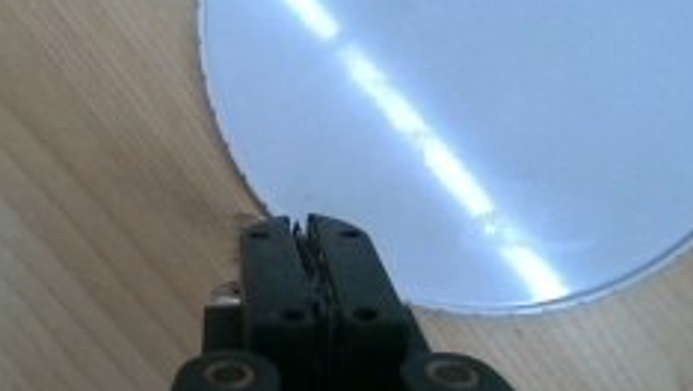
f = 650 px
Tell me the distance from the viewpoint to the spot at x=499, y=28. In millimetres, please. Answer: 197 millimetres
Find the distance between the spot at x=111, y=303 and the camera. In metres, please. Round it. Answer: 0.19 metres
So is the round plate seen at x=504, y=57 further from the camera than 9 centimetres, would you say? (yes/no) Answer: yes
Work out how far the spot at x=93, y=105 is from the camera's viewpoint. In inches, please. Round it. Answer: 7 inches
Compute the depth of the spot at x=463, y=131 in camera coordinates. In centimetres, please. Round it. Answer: 20 centimetres
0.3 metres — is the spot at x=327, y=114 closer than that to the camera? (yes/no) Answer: yes
